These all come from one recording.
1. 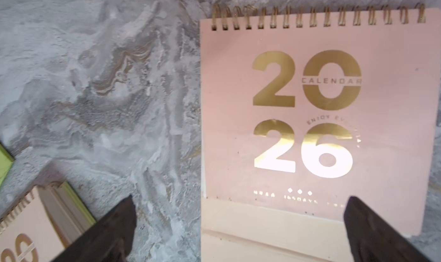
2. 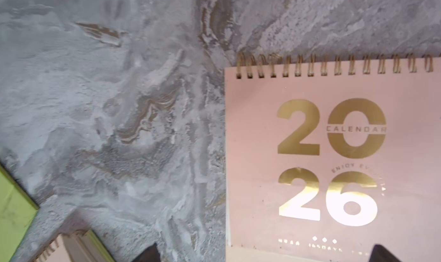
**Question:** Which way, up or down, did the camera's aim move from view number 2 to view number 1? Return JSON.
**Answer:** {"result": "down"}

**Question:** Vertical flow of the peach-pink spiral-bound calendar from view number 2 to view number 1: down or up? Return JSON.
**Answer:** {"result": "up"}

